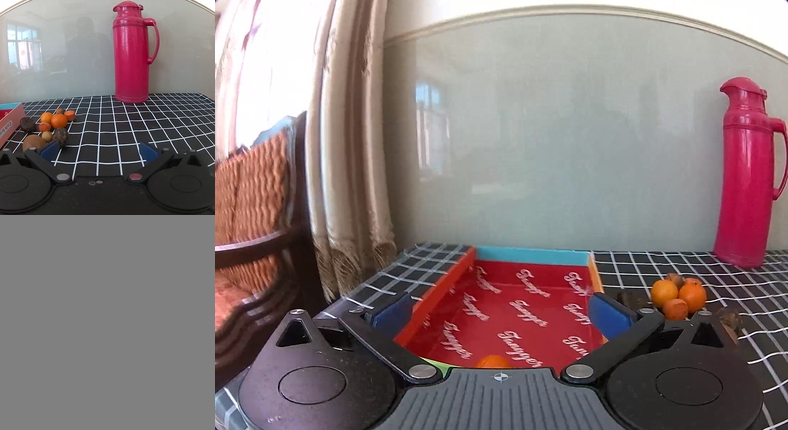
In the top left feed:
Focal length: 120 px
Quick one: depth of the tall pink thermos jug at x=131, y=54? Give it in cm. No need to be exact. It's about 38 centimetres away.
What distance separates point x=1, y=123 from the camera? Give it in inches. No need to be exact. Looks like 9 inches.
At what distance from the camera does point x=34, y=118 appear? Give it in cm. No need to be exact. Estimated at 35 centimetres.
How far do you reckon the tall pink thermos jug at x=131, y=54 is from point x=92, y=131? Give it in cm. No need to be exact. About 28 centimetres.
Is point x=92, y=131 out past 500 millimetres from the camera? No.
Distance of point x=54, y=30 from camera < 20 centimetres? No.
